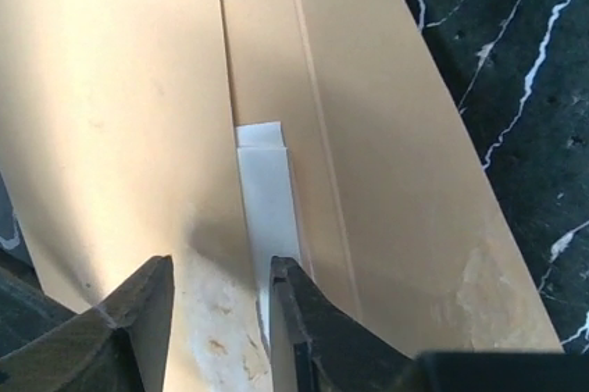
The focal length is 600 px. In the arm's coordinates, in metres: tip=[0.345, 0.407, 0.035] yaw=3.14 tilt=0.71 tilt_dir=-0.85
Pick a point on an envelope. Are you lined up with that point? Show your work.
Envelope: at (209, 21)
Where the gripper would land if lowered straight down: (238, 252)
Gap right in the picture ≈ -0.007 m
Gap up in the picture ≈ 0.058 m
Picture right, in the arm's axes = (cos(yaw), sin(yaw)) = (cos(3.14), sin(3.14)) = (-1.000, 0.002)
Picture up, in the arm's axes = (-sin(yaw), cos(yaw)) = (-0.002, -1.000)
Move = gap right × picture right + gap up × picture up = -0.007 × (-1.000, 0.002) + 0.058 × (-0.002, -1.000) = (0.007, -0.058) m
Goal = tip + move = (0.345, 0.407) + (0.007, -0.058) = (0.352, 0.349) m
Length of the move = √(0.007² + (-0.058)²) = 0.058 m
Lined up (within 0.02 m)? 0.058 ≥ 0.02, so no
